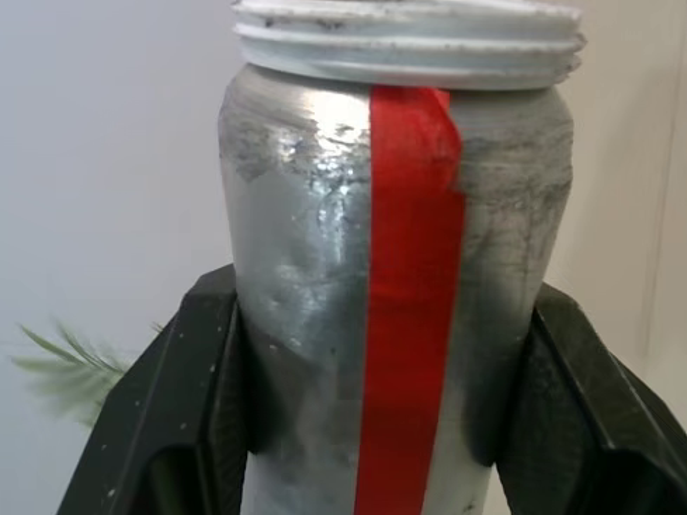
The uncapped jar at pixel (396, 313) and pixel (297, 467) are 2.8 cm apart.
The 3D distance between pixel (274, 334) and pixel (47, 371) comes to 60.8 cm.
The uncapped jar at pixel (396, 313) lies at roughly 6.2 cm from the camera.
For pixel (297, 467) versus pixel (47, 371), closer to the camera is pixel (297, 467).
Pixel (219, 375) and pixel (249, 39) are 4.0 cm apart.
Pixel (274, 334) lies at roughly 6.8 cm from the camera.
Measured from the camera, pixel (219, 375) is 6.4 cm away.
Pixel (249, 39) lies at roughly 6.5 cm from the camera.
